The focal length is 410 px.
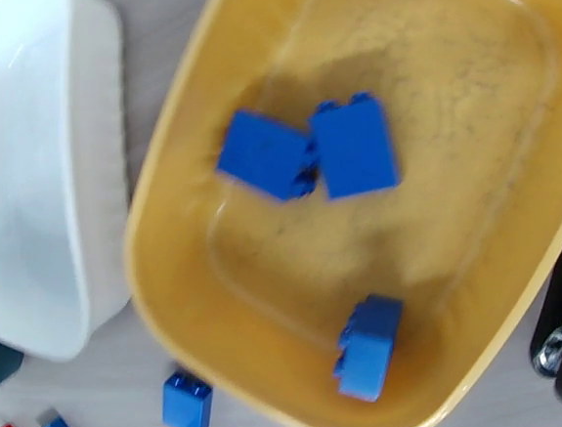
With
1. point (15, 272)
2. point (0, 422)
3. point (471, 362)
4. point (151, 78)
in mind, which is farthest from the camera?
point (0, 422)

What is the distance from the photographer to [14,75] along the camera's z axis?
27.2cm

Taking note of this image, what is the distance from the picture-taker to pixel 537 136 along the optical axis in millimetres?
166

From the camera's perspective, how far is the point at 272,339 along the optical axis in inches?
8.21

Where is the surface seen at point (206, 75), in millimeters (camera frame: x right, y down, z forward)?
(-32, -59, 168)

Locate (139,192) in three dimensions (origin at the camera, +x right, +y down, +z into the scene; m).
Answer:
(-0.062, -0.010, 0.173)

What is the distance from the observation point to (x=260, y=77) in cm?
20.4

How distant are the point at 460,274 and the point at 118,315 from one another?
0.23 metres

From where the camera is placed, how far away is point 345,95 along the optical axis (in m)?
0.20

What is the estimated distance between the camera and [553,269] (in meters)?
0.18

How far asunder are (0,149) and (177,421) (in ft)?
0.85

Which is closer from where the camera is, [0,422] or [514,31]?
[514,31]

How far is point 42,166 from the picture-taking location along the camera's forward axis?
27.5 centimetres

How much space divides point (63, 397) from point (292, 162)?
0.32m

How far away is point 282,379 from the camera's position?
0.605 feet

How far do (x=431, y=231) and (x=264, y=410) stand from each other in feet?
0.39

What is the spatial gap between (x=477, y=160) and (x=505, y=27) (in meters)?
0.07

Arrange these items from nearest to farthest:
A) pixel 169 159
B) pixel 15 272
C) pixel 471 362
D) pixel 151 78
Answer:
pixel 471 362 → pixel 169 159 → pixel 151 78 → pixel 15 272

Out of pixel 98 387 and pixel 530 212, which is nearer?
pixel 530 212

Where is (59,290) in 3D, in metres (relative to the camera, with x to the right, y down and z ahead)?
(-0.177, 0.057, 0.287)

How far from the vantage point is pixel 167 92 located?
23.5cm

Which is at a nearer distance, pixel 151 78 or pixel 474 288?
pixel 474 288

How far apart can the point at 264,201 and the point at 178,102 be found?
7.9 cm
